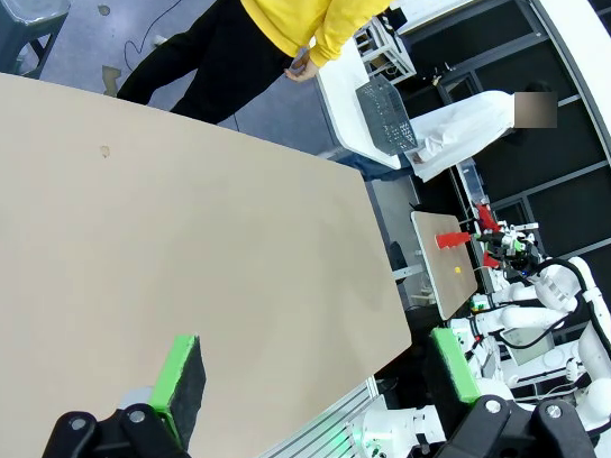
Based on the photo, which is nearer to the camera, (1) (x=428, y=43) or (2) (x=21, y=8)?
(2) (x=21, y=8)

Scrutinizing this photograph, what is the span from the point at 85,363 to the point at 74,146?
0.946 ft

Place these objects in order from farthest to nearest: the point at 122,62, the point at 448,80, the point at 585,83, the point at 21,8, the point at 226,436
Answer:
the point at 448,80
the point at 585,83
the point at 122,62
the point at 21,8
the point at 226,436

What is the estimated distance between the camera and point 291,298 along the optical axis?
791mm

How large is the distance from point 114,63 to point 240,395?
169.4cm

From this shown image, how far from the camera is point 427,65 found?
14.271ft

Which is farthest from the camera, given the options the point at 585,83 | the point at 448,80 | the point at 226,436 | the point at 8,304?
the point at 448,80

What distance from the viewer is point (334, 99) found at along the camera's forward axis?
4.524 ft

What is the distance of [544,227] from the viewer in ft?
12.39

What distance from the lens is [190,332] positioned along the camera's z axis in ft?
1.83

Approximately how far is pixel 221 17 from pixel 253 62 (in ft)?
0.56

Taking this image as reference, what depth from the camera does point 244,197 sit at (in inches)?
30.43

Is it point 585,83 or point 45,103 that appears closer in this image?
point 45,103

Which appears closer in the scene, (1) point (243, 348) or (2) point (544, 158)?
(1) point (243, 348)

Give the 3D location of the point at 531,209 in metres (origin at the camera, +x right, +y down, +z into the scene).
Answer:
(2.380, -0.209, 3.823)

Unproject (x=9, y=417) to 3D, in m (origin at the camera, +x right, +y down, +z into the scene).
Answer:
(-0.308, 0.194, 0.308)

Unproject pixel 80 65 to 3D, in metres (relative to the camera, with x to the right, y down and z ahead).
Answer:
(-0.991, -0.714, 1.494)

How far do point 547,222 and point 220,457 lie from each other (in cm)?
421.8

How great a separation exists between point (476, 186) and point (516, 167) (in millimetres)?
732

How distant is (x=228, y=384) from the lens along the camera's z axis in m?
0.58

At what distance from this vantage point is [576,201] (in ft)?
11.69

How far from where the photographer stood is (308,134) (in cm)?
296.6

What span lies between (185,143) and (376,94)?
3.620 ft
